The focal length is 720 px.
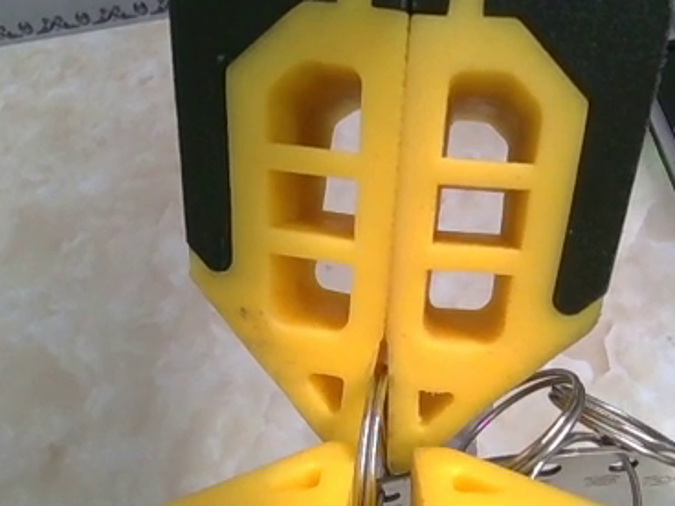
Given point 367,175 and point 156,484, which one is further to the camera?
point 156,484

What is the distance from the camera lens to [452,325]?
93 millimetres

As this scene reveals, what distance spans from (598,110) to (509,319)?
0.027 meters

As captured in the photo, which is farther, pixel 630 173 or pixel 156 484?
pixel 156 484

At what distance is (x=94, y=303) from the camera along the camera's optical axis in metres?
0.449

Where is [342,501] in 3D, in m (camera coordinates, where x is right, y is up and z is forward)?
(0.001, -0.026, 0.077)

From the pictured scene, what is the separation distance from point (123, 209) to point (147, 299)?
81mm

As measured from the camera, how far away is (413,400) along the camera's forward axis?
0.095 m

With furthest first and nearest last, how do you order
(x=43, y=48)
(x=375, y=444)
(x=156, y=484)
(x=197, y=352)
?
(x=43, y=48) > (x=197, y=352) > (x=156, y=484) > (x=375, y=444)

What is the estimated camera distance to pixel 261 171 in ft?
0.281

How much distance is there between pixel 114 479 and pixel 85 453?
0.080 ft

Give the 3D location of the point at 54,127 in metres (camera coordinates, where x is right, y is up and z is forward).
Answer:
(-0.216, 0.097, 0.560)

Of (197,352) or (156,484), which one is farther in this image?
(197,352)

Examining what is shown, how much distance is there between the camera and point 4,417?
414 mm

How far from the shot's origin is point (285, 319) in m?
0.094

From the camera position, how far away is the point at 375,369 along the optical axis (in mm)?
94

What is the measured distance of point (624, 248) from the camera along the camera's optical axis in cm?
39.7

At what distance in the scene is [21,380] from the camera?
1.399 feet

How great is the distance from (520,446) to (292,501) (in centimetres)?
29.1

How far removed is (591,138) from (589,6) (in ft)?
0.046

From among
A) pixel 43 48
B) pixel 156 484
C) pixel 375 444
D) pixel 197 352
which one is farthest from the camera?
pixel 43 48

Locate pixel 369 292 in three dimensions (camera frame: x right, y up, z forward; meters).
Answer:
(0.004, -0.005, 0.089)

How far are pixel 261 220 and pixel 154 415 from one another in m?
0.332
